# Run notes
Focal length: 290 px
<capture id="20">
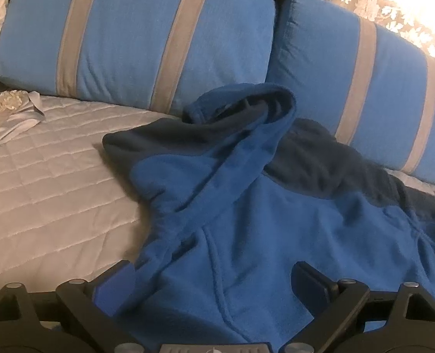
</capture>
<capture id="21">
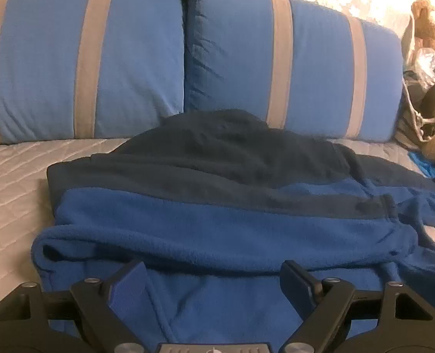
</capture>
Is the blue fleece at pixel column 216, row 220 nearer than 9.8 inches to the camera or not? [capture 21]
No
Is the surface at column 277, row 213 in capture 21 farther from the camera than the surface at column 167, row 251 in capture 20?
Yes
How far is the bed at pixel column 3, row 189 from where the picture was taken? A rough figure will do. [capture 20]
About 11 inches
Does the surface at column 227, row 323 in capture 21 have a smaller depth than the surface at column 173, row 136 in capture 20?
Yes
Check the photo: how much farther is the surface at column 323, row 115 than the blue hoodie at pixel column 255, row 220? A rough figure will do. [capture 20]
About 10 inches
